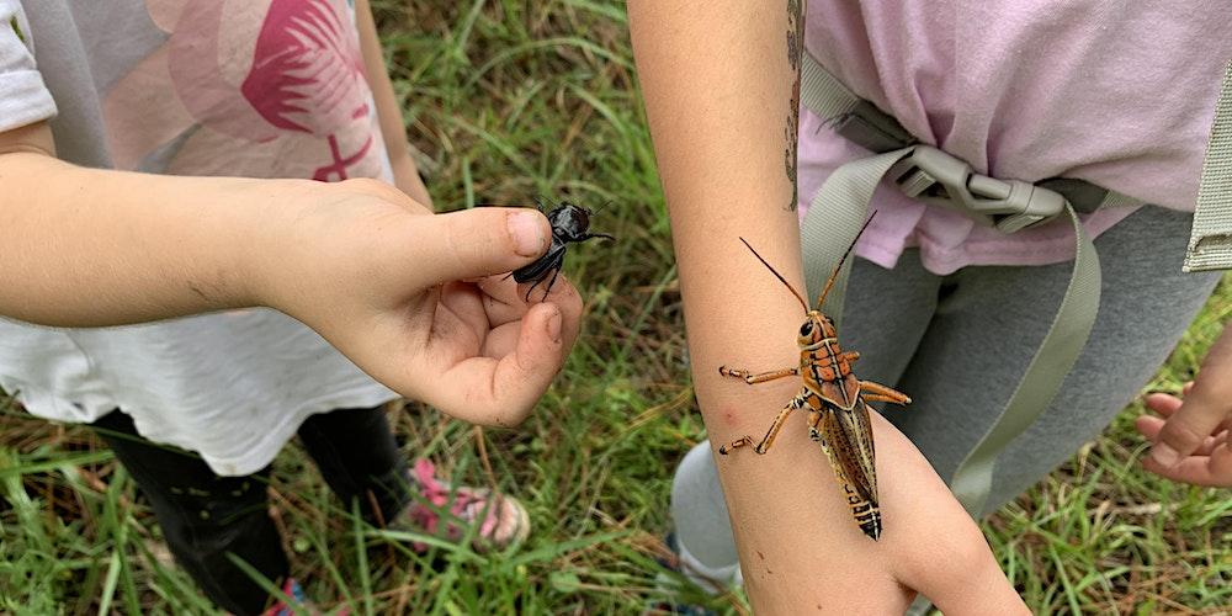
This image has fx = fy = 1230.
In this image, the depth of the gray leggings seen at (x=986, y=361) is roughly 23.4 inches.
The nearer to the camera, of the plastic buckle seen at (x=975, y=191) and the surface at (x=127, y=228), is the surface at (x=127, y=228).
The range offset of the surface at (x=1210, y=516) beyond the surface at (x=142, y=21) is 12.5 inches.
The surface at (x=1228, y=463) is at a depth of 21.5 inches.
